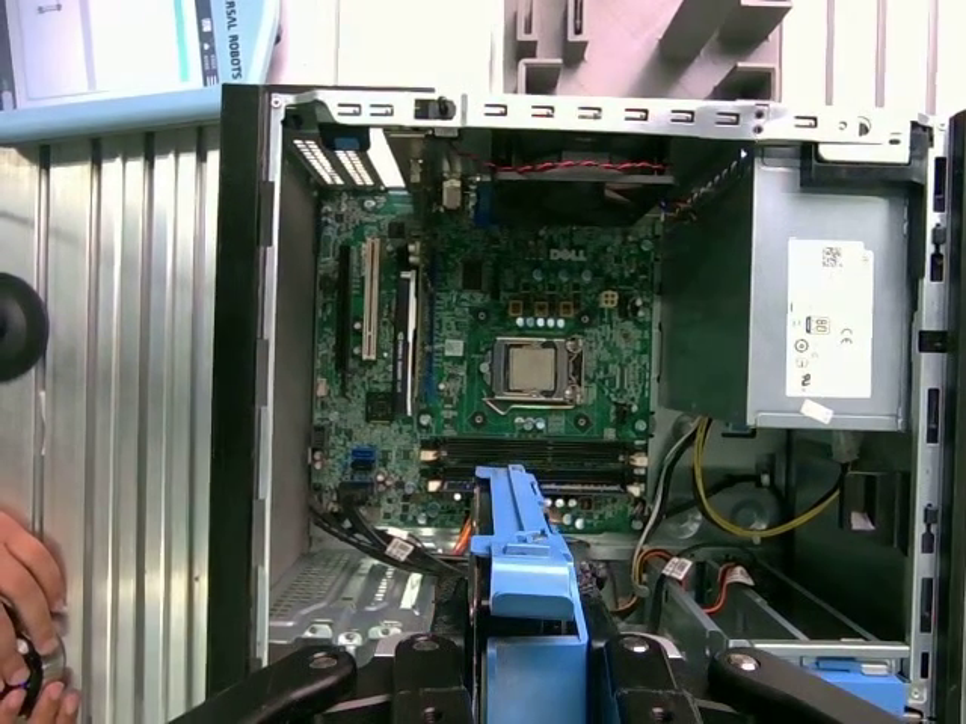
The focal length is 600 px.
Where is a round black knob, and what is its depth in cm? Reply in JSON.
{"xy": [24, 331], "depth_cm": 44.1}
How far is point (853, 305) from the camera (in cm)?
29.3
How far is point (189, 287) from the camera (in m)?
0.45
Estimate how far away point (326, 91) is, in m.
0.28
